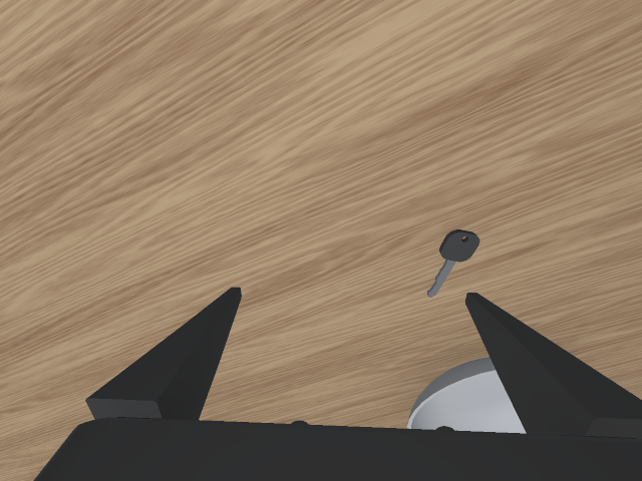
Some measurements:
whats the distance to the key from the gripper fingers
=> Approximately 7.0 centimetres
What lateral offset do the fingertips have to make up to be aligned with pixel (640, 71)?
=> Right by 11.9 centimetres
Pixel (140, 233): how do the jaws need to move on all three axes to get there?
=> Left by 11.6 centimetres, then up by 1.9 centimetres, then forward by 2.5 centimetres
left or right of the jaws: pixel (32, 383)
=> Left
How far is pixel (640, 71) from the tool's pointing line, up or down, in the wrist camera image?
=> Up by 9.7 centimetres
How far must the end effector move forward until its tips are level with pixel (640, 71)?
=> Approximately 2.9 centimetres
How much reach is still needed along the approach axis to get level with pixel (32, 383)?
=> Approximately 3.7 centimetres
